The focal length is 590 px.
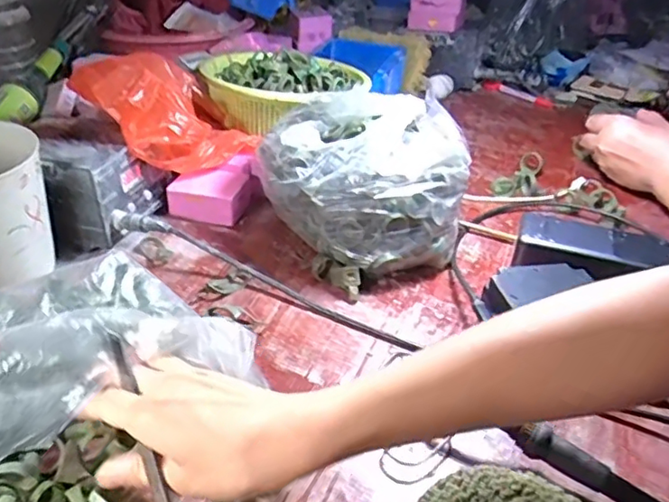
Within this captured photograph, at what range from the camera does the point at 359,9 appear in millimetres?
1146

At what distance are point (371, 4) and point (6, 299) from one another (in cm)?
98.5

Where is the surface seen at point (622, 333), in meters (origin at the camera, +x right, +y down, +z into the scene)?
(0.126, 0.036, 0.271)

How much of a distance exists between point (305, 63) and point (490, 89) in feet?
1.344

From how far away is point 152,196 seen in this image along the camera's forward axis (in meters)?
0.586

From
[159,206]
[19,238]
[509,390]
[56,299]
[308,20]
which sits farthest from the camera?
[308,20]

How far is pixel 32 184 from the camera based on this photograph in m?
0.456

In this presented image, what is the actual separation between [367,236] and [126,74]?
264 millimetres

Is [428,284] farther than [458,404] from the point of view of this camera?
Yes

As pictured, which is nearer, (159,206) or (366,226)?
(366,226)

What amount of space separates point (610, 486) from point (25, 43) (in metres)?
0.776

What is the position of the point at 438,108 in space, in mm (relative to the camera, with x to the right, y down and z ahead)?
(104, -144, 609)

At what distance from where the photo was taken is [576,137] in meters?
0.804

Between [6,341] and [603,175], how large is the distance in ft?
2.147

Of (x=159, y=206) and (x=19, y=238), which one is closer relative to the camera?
(x=19, y=238)

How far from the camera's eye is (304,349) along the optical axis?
461mm

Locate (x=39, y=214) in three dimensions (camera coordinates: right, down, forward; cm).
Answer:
(-24.5, -3.0, 47.5)

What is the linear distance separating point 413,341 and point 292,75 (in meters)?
0.348

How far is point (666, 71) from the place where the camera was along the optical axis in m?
0.979

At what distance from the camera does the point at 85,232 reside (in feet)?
1.735

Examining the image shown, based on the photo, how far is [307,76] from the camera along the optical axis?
2.152ft

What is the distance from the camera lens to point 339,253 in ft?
1.717

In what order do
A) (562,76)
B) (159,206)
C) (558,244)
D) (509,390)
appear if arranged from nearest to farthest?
(509,390)
(558,244)
(159,206)
(562,76)
